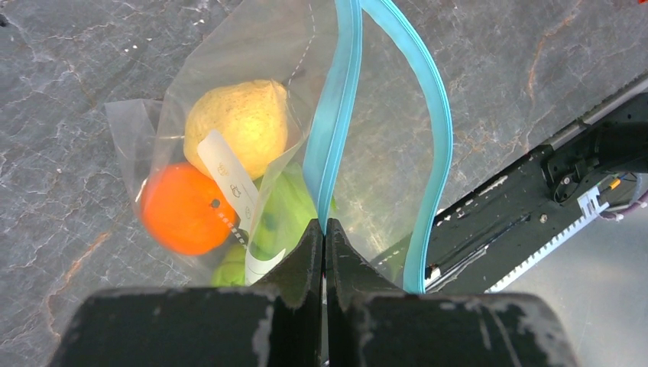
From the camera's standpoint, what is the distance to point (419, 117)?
362mm

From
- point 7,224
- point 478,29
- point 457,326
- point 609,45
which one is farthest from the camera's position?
point 609,45

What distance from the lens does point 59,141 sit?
0.272 m

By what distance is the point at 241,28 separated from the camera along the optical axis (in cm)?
30.2

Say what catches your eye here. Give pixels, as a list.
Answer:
- light blue zipper [337, 115]
- yellow lemon [241, 122]

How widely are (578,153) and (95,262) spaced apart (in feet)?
1.809

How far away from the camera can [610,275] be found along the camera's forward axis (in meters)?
0.470

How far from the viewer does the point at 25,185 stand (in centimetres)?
26.9

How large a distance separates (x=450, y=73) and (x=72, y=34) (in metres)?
0.359

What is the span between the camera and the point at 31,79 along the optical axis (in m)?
0.263

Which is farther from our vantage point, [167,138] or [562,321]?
[562,321]

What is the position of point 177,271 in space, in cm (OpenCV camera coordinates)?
(-14.2, 8.2, 30.8)

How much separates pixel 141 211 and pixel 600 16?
1.906ft

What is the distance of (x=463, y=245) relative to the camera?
1.290ft

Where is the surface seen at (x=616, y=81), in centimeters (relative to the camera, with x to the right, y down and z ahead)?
(38.5, -13.8, 43.8)

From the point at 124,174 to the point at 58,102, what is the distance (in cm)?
7.6

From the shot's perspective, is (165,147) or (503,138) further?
(503,138)

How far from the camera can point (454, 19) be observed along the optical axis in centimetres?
36.2
